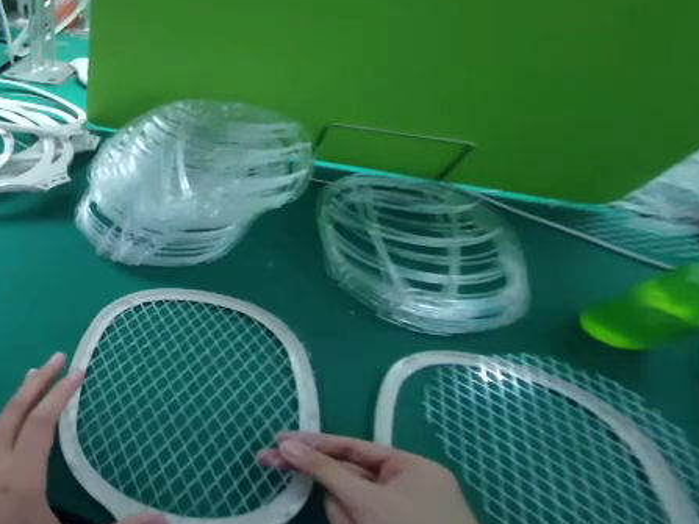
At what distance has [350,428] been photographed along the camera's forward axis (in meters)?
0.411

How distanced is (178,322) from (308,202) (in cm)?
24.5

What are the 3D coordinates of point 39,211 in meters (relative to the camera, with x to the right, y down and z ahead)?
(-0.280, -0.063, 0.423)

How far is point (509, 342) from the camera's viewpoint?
0.539 m

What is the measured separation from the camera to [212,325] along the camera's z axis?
1.341ft

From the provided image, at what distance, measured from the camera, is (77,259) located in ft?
1.357

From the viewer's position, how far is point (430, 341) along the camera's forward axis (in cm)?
50.8

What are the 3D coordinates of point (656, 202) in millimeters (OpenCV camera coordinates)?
(300, -96, 794)

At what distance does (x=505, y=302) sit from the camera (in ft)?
1.859

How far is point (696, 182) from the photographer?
83.7cm

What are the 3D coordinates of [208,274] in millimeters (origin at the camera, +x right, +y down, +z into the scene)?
(-116, 18, 465)

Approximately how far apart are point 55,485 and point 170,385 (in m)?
0.115

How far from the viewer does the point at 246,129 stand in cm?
51.3

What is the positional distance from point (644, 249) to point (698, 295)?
0.677 feet

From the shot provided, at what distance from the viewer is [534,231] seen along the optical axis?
0.692 m
